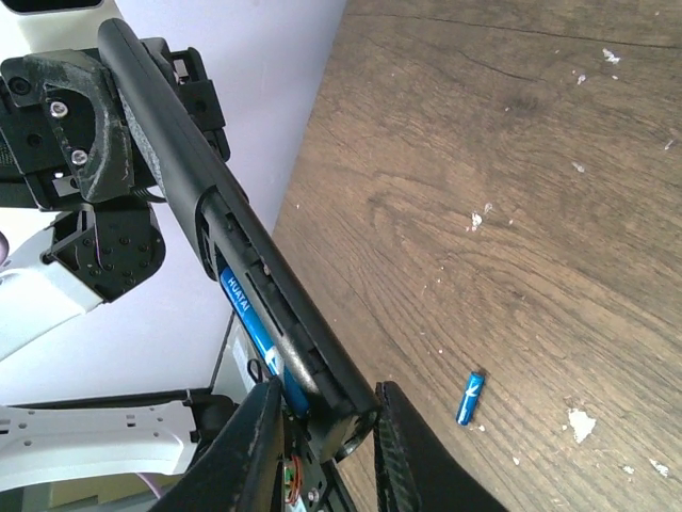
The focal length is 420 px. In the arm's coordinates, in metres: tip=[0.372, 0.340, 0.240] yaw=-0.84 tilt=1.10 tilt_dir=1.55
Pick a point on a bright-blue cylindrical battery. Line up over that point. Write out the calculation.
Bright-blue cylindrical battery: pixel (474, 384)
Where the gripper would land: (345, 406)
Offset right in the picture ≈ -0.135 m (measured in the arm's xy plane; from this camera angle, the point appears right of the landing spot)
Offset up in the picture ≈ -0.014 m (measured in the arm's xy plane; from this camera angle, the point appears above the landing spot)
Picture right, in the arm's axes = (cos(yaw), sin(yaw)) = (cos(-0.84), sin(-0.84)) = (0.667, -0.745)
Picture up, in the arm's axes = (-sin(yaw), cos(yaw)) = (0.745, 0.667)
Move = offset right * picture right + offset up * picture up = -0.135 * (0.667, -0.745) + (-0.014) * (0.745, 0.667) = (-0.100, 0.091) m
Goal = tip + move = (0.372, 0.340) + (-0.100, 0.091) = (0.272, 0.431) m
Distance to move = sqrt((-0.100)^2 + 0.091^2) = 0.135 m
Lined up before the move (within 0.02 m)? 0.135 >= 0.02, so no
